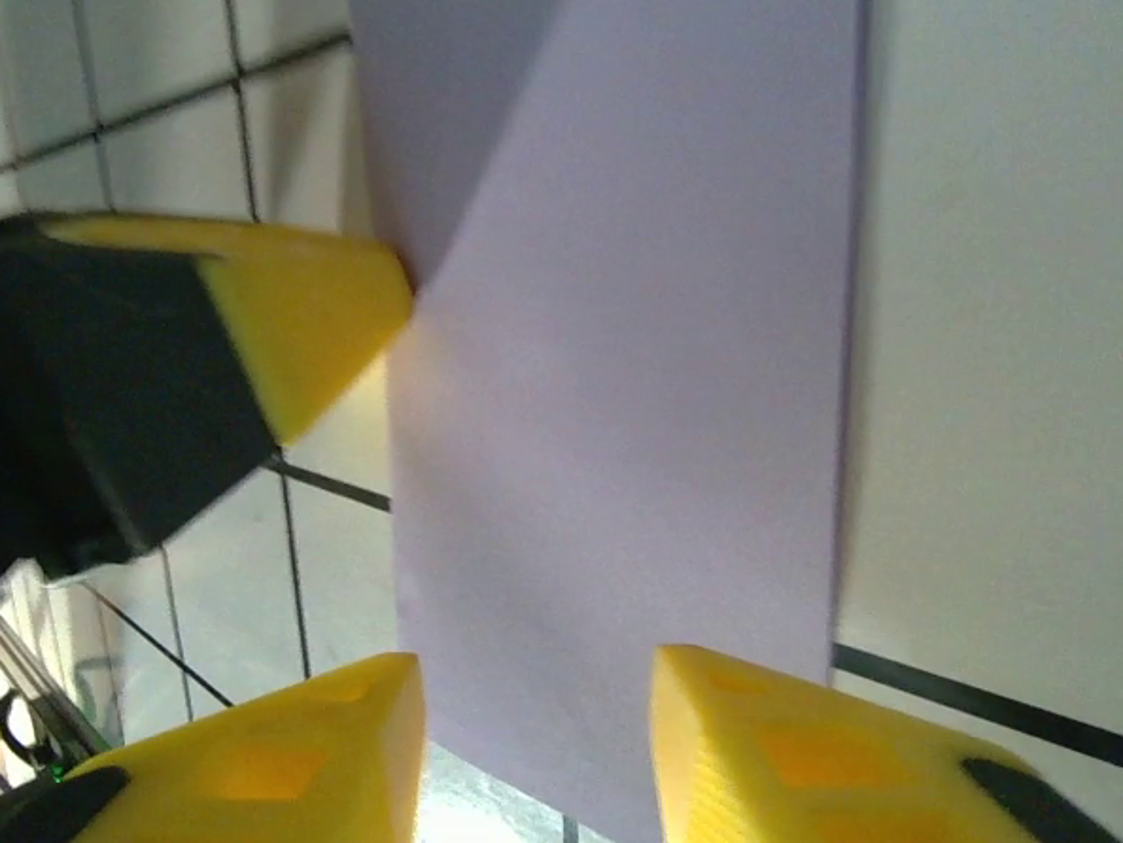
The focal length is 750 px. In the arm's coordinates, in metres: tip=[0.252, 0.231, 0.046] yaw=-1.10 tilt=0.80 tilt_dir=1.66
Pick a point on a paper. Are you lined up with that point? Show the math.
Paper: at (632, 369)
Where the gripper would land, going straight down: (692, 593)
Gap right in the picture ≈ -0.011 m
Gap up in the picture ≈ 0.035 m
Picture right, in the arm's axes = (cos(yaw), sin(yaw)) = (cos(-1.10), sin(-1.10)) = (0.454, -0.891)
Picture up, in the arm's axes = (-sin(yaw), cos(yaw)) = (0.891, 0.454)
Move = gap right × picture right + gap up × picture up = -0.011 × (0.454, -0.891) + 0.035 × (0.891, 0.454) = (0.026, 0.026) m
New position = tip + move = (0.252, 0.231) + (0.026, 0.026) = (0.278, 0.257) m
Length of the move = √(0.026² + 0.026²) = 0.037 m
Lined up (within 0.02 m)? 0.037 ≥ 0.02, so no
